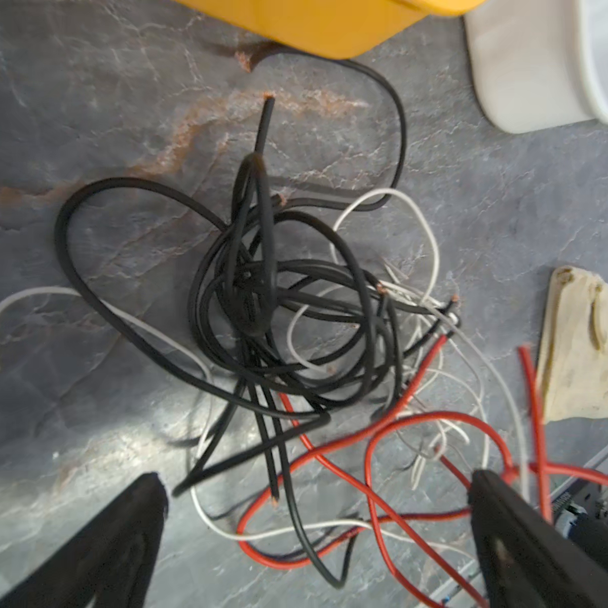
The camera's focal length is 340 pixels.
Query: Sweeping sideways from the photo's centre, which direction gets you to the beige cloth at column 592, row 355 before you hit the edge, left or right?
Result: right
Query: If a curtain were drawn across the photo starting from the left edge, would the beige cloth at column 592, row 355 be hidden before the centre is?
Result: no
